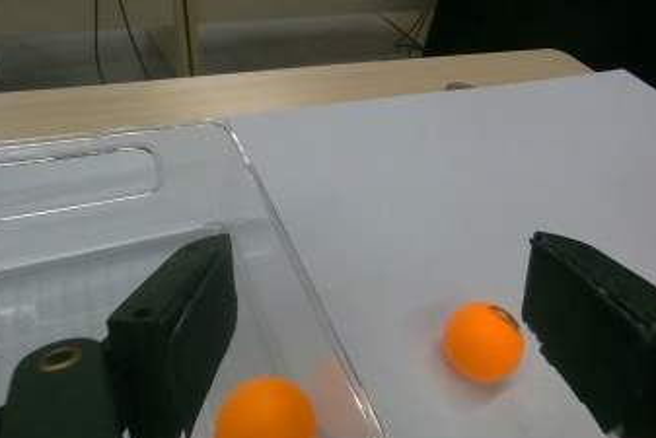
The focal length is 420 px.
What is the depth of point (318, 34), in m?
2.01
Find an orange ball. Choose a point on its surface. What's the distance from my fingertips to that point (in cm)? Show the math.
Where the fingertips would meet: at (374, 261), depth ~ 11.4 cm
Orange ball: at (483, 335), depth ~ 20.6 cm
Forward = object depth - fingertip depth = 20.6 - 11.4 = 9.2 cm
Right of the fingertips ~ 6.1 cm
Down from the fingertips ~ 4.2 cm
Distance = sqrt(forward**2 + right**2 + down**2) = sqrt(9.2**2 + 6.1**2 + 4.2**2) = 11.8 cm
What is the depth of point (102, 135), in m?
0.19
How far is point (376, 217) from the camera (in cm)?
29.6
